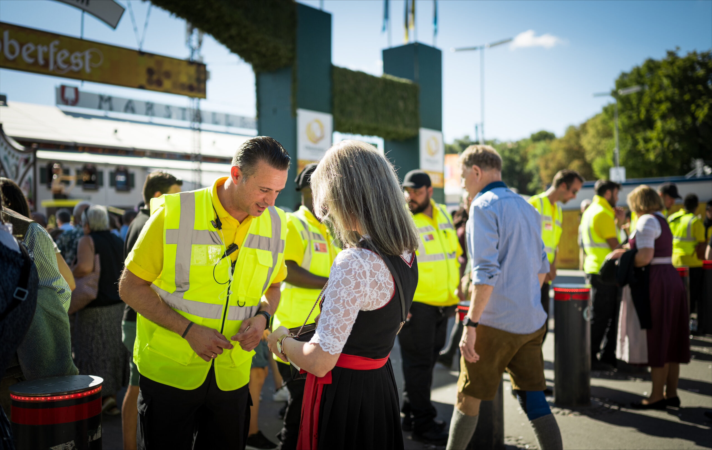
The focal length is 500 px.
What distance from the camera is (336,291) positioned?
186 cm

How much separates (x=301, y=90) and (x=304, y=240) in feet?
26.5

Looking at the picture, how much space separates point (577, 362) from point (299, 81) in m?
8.26

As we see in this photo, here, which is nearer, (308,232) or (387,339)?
(387,339)

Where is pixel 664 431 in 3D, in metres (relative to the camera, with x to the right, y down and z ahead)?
(2.68, 1.79, 4.36)

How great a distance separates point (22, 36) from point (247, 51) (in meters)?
3.91

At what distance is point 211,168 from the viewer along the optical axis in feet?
97.5

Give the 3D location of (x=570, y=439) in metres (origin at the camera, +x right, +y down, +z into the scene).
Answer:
(1.79, 1.79, 4.19)

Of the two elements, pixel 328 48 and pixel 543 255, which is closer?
pixel 543 255

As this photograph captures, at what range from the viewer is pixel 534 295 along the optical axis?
10.3ft

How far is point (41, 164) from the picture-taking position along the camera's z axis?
2853cm

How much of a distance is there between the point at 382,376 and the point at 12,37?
28.8 feet

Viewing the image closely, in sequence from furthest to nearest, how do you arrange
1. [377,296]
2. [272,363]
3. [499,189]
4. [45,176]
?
1. [45,176]
2. [272,363]
3. [499,189]
4. [377,296]

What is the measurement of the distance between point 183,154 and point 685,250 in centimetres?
2832

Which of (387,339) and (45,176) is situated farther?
(45,176)

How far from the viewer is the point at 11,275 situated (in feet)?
4.00

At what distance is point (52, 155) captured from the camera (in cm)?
2702

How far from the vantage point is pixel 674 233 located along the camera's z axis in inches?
340

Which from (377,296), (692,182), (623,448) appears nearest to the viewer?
(377,296)

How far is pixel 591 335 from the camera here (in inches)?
261

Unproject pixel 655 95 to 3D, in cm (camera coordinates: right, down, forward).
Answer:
(2043, -885, 3422)

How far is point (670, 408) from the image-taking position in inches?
193

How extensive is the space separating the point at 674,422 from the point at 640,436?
56cm
